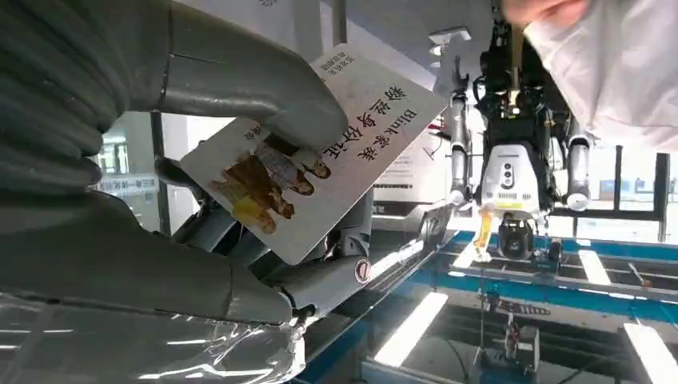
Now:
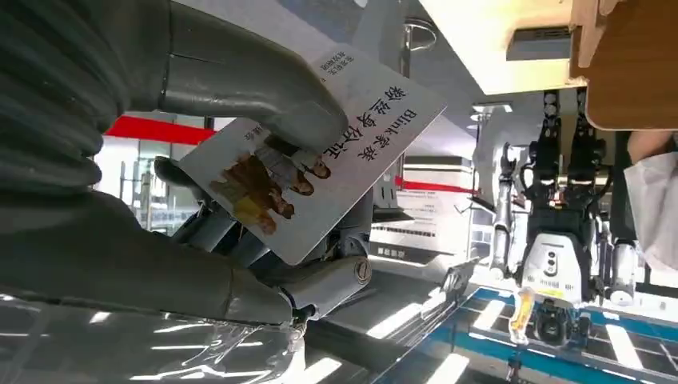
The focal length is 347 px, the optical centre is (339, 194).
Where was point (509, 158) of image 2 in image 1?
[461, 74]
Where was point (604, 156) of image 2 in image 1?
hidden
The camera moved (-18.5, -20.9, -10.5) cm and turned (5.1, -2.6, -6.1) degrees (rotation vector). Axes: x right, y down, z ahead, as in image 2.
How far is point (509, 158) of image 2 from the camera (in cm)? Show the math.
Same point in image 1: (461, 74)
Lens distortion: small
Corrected for the turn = (461, 74) rotated by (-5.1, 2.6, 6.1) degrees = (486, 120)
Disparity in y = 120 - 158 = -38 px
Pixels from centre = 120 - 194 = -74 px
Depth = (focal length * move down - pixels from centre * move ahead) / disparity = (347 * (-20.9) - (-74) * (-10.5)) / (-38) = (-7252.3 - 777) / (-38) = -8029.3 / (-38) = 211.3 cm
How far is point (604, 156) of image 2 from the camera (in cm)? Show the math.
Same point in image 1: hidden, so can't triangulate
Depth ≈ 179.2 cm
